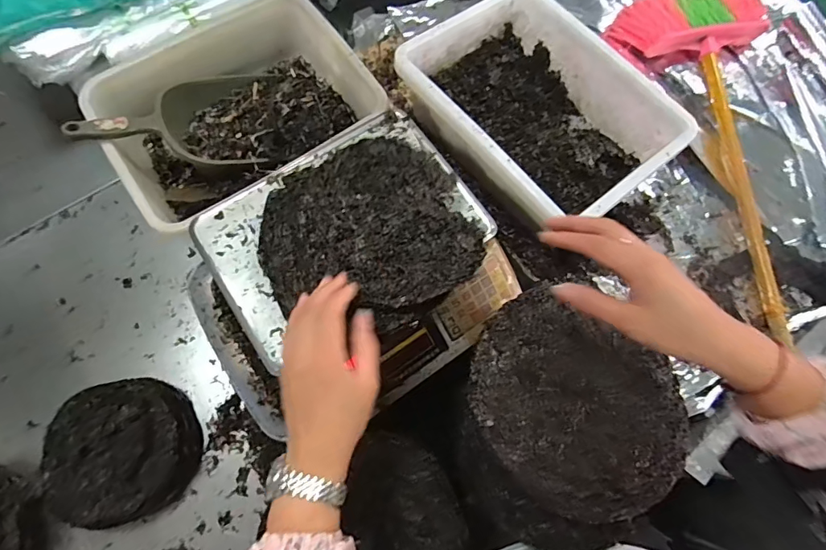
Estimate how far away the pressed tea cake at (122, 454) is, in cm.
71.2
